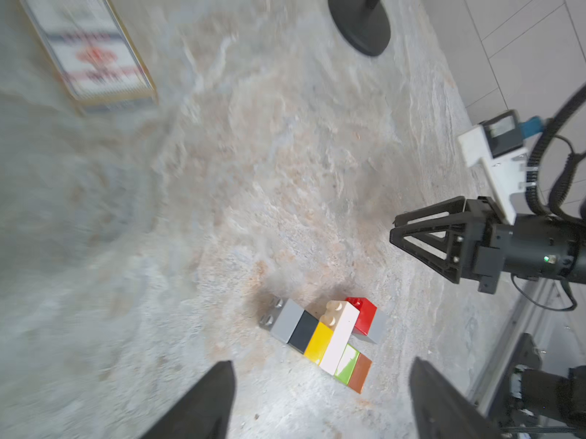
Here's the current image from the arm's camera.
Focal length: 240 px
In the wrist camera image, what side-to-side and up-down translation aligns the tool tip with the black stand located at (360, 19)? Measure in mm.

Right by 57 mm, then up by 185 mm.

distance from fingertips to the black lego brick located at (302, 334)? Measure in mm.

127 mm.

What is the forward (approach-axis) distance from the jaw tips to the black stand located at (360, 19)? Measure in mm.

388 mm.

